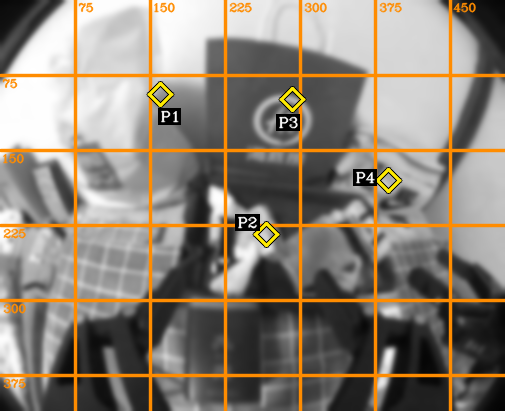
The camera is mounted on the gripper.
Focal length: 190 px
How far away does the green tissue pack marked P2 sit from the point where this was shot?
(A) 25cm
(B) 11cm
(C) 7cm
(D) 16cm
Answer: A
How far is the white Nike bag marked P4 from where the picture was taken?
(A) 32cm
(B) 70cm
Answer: A
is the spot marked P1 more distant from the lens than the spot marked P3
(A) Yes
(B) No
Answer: A
